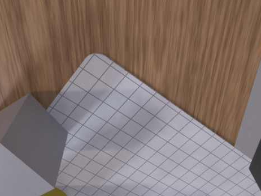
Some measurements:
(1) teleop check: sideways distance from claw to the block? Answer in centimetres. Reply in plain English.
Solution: 7.6 cm left.
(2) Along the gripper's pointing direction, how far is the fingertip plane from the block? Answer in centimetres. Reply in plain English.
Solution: Roughly 6.0 cm.
